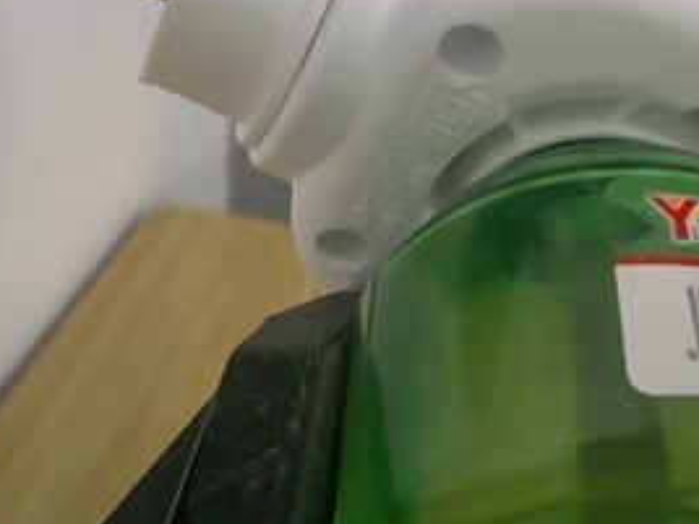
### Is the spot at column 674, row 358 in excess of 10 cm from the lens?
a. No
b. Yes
a.

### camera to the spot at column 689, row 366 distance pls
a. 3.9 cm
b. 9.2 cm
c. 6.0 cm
c.

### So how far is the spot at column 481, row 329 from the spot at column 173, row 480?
2.2 cm

